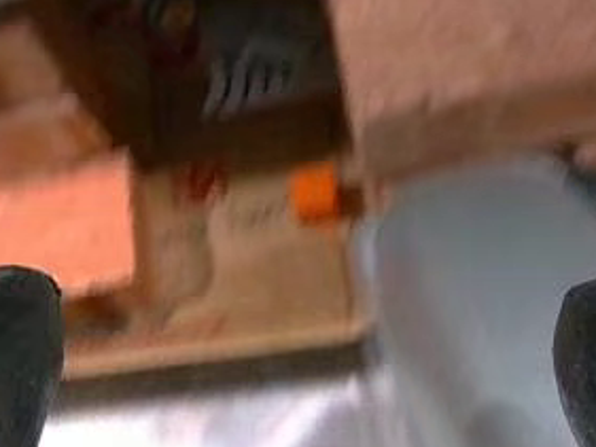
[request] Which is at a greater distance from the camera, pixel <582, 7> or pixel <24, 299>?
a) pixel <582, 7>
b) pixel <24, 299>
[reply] a
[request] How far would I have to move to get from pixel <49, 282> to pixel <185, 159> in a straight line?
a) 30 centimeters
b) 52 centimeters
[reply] b
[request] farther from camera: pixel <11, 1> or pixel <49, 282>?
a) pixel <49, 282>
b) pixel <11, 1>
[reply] b
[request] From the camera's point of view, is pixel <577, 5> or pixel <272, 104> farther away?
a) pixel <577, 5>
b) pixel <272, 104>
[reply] b
